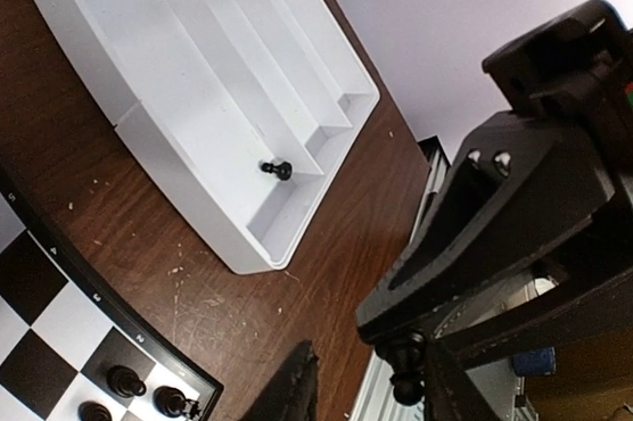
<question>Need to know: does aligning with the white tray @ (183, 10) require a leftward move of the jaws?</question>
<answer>yes</answer>
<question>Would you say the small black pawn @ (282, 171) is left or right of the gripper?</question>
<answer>The small black pawn @ (282, 171) is positioned to the gripper's left.</answer>
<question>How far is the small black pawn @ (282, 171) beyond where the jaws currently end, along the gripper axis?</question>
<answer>Along where the gripper points, the separation between its tips and the small black pawn @ (282, 171) is 8 inches.</answer>
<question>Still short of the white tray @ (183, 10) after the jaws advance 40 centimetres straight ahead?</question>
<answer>no</answer>
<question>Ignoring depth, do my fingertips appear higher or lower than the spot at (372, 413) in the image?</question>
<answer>In the image, the fingertips appear higher than the spot at (372, 413).</answer>
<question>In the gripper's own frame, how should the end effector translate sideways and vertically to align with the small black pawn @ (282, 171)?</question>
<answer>The sideways and vertical offset from the gripper's axis to the small black pawn @ (282, 171) is 3 inches left and 2 inches down.</answer>
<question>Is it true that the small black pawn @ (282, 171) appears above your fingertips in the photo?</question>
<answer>Yes.</answer>
